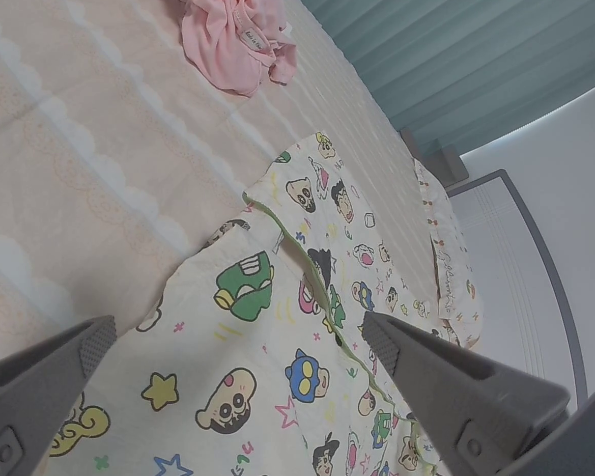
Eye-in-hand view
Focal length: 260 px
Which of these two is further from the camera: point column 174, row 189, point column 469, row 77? point column 469, row 77
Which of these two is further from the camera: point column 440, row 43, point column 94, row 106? point column 440, row 43
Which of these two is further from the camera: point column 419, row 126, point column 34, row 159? point column 419, row 126
